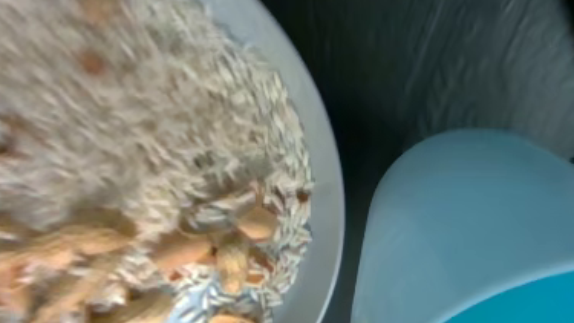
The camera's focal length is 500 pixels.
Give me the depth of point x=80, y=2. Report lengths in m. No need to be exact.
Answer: 0.15 m
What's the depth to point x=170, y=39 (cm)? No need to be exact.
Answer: 15 cm
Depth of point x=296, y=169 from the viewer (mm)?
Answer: 164 mm
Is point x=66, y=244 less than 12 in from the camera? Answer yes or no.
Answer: yes
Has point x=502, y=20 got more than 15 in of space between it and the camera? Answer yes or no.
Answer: no
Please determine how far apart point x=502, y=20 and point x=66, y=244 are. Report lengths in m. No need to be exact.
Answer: 0.15 m
